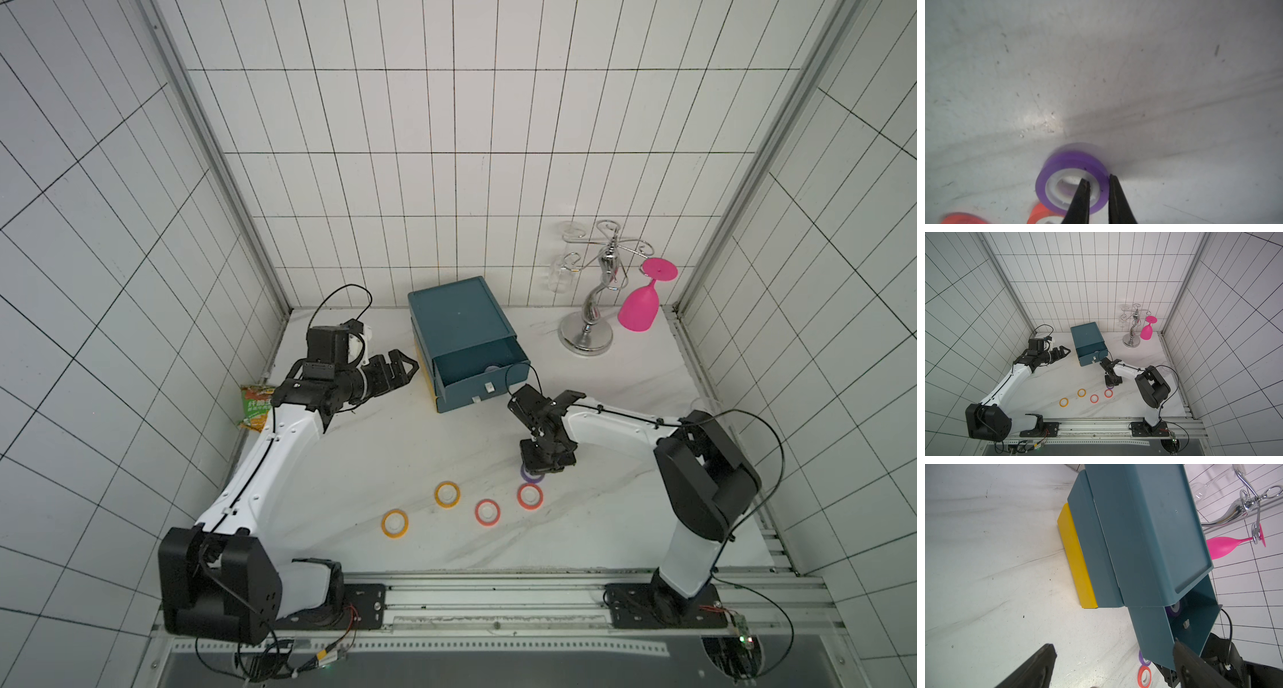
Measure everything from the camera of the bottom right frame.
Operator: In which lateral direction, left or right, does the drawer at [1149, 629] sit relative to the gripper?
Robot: right
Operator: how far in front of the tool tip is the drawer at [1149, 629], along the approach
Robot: 5 centimetres
